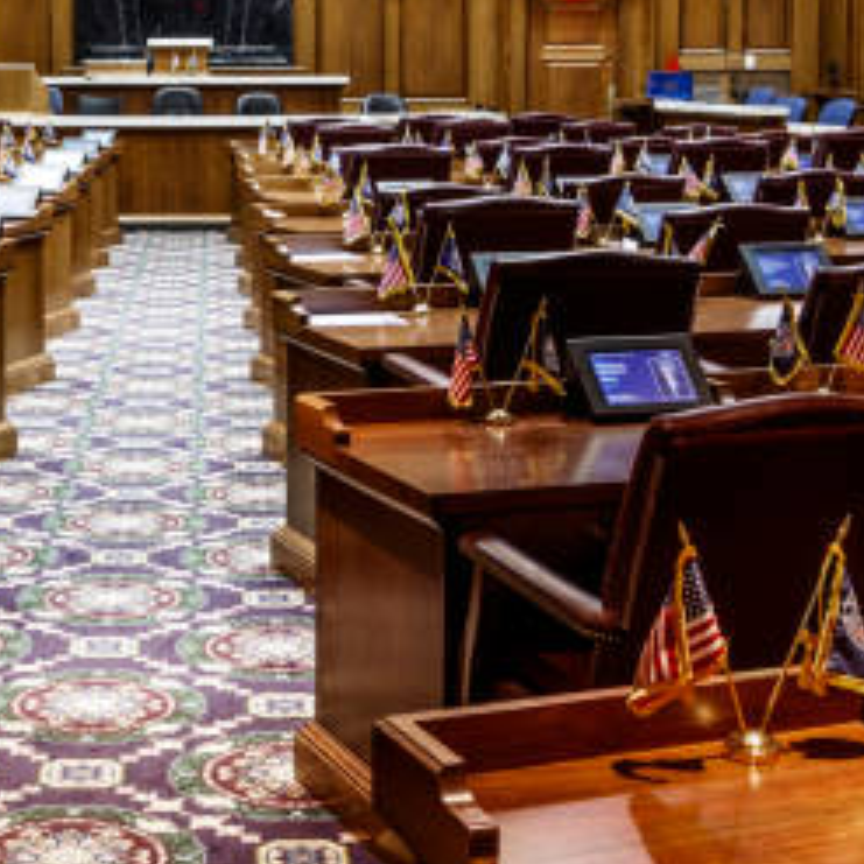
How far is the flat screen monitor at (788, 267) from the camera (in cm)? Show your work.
Edges: (742, 263), (826, 261)
True span ≈ 24.6 cm
Span in pixels = √((826 − 742)² + (263 − 261)²) = 84 px
Focal length ≈ 1870 px
Distance from the camera = focal length × true span ÷ span in pixels = 1870 × 24.6 ÷ 84 = 547.6 cm
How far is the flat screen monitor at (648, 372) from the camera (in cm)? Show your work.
Edges: (571, 380), (705, 376)
True span ≈ 27.1 cm
Span in pixels = √((705 − 571)² + (380 − 376)²) = 134 px
Distance from the camera = focal length × true span ÷ span in pixels = 1870 × 27.1 ÷ 134 = 378.2 cm
